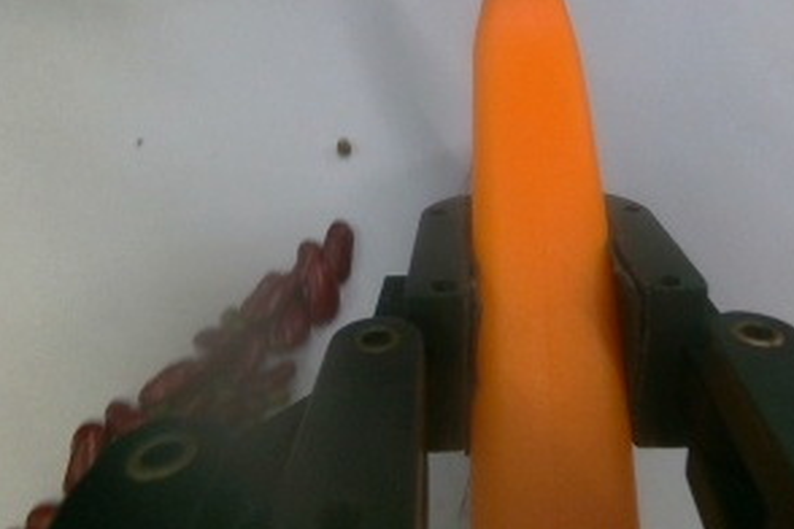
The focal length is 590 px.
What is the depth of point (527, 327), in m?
0.08
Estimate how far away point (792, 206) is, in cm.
18.4
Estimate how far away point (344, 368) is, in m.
0.07
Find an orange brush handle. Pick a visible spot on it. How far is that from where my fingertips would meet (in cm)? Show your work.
Where the fingertips would meet: pixel (523, 254), depth ≈ 11.2 cm
Orange brush handle: pixel (552, 449), depth ≈ 7.2 cm
Ahead = object depth - fingertip depth = 7.2 - 11.2 = -4.0 cm
Right of the fingertips ≈ 0.0 cm
Down from the fingertips ≈ 2.1 cm
Total distance = sqrt(ahead^2 + right^2 + down^2) = sqrt((-4.0)^2 + 0.0^2 + 2.1^2) = 4.5 cm
